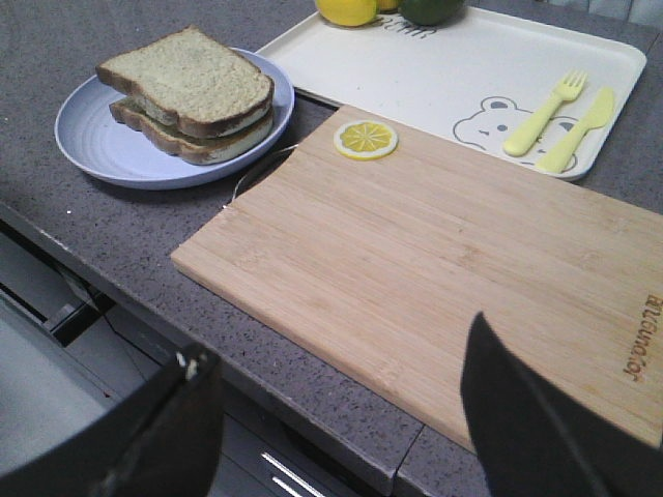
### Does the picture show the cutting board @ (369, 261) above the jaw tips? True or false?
True.

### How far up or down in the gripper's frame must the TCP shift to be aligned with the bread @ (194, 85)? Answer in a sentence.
The gripper's vertical error to the bread @ (194, 85), expressed in its own frame, is 1.4 in up.

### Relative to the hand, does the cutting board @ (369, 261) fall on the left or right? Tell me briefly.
Right!

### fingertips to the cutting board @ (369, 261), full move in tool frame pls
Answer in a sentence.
It's 1.0 in right, 3.0 in down and 9.6 in forward in the gripper's frame.

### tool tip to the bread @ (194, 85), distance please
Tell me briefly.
Looks like 16.1 in.

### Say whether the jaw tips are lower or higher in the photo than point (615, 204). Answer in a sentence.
The jaw tips are lower in the photo.

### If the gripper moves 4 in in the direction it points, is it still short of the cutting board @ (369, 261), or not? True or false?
True.

